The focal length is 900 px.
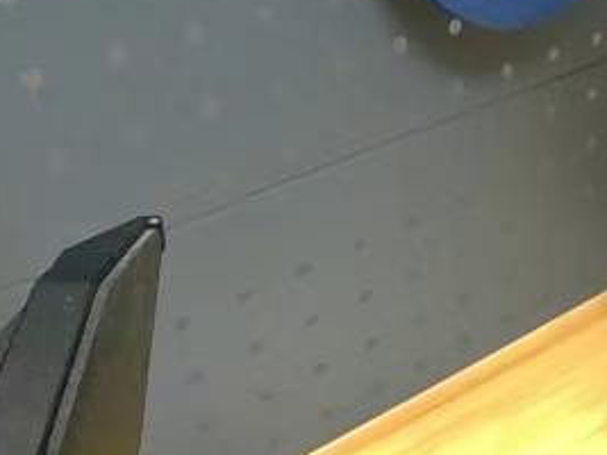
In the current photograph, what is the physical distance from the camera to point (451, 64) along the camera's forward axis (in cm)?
33.1

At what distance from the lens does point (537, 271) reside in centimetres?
40.8

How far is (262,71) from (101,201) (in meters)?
0.065

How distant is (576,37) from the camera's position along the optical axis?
1.174ft

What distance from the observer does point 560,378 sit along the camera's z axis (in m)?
0.397

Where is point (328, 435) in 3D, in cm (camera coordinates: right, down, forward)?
(1.1, 8.7, 37.6)

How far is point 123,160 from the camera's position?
0.917ft

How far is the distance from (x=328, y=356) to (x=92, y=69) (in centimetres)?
15.2

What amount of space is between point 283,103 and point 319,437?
0.149m

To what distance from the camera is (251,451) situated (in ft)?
1.165

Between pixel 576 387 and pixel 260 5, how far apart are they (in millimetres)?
224

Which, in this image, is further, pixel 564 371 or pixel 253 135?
pixel 564 371

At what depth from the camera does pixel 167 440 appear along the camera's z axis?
330mm

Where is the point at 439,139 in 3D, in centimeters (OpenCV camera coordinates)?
(5.3, -3.4, 34.3)

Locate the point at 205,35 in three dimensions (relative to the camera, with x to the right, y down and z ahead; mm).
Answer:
(-29, -58, 276)

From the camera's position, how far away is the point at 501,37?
0.337 metres

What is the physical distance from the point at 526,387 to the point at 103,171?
0.216 m

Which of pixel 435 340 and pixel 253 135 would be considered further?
pixel 435 340

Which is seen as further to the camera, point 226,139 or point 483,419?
point 483,419

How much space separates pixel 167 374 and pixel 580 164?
202 millimetres

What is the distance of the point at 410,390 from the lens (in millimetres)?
393
